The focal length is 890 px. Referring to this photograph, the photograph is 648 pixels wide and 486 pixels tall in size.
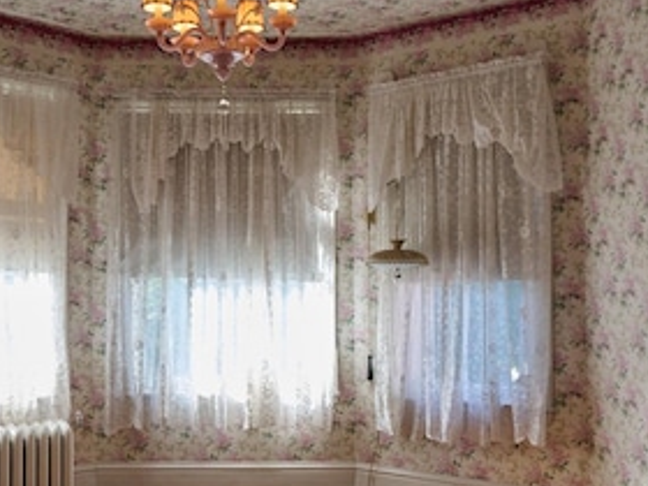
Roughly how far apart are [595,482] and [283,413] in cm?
200

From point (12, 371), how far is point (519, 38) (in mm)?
3769

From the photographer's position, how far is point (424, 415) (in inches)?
227

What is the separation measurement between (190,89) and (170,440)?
8.04ft

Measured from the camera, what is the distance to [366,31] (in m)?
6.08

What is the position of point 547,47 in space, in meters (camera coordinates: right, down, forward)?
(1.34, -1.18, 5.58)

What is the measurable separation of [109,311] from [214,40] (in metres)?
2.87

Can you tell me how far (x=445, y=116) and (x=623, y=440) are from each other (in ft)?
7.24

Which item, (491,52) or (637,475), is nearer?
(637,475)

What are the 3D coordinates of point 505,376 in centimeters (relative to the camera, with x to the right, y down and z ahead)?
(109, 81, 551)

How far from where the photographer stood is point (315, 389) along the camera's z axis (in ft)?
19.9

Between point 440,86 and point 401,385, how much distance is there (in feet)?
6.37

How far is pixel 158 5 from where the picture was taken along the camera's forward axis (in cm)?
346

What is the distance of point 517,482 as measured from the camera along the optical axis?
18.4 feet

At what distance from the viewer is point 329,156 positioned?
6.14m

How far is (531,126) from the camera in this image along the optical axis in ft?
18.0

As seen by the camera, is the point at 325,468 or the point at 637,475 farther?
the point at 325,468

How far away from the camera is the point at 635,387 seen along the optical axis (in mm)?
4855

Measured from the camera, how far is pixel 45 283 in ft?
18.4

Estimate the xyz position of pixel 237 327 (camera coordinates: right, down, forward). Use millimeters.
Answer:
(-597, 576, 6014)
